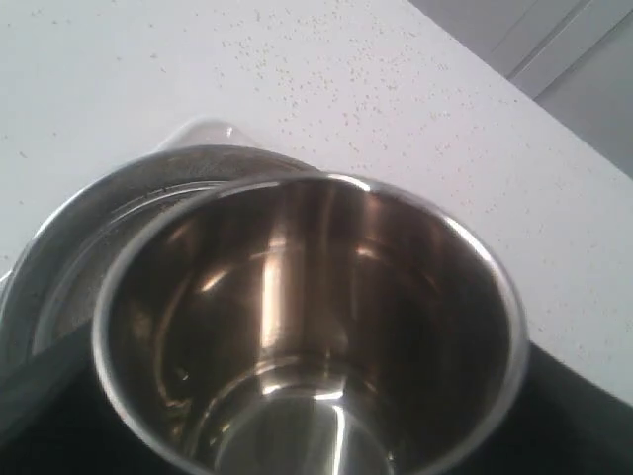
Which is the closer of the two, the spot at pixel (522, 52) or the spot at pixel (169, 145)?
The spot at pixel (169, 145)

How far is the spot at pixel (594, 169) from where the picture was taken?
46.1 centimeters

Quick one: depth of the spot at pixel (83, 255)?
28.1 centimeters

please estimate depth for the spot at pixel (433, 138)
42.3 centimeters

